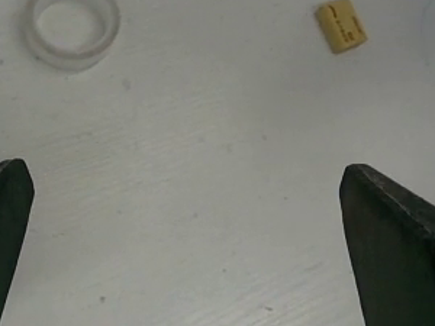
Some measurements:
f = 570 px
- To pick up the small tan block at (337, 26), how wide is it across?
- 26 millimeters
